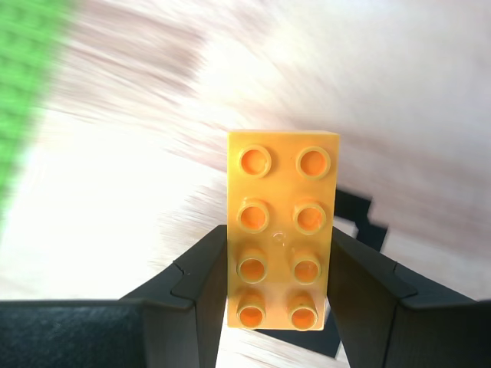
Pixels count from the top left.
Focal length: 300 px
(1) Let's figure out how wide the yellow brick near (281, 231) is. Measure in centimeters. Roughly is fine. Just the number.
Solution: 3
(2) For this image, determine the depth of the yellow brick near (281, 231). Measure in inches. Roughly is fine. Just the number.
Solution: 4
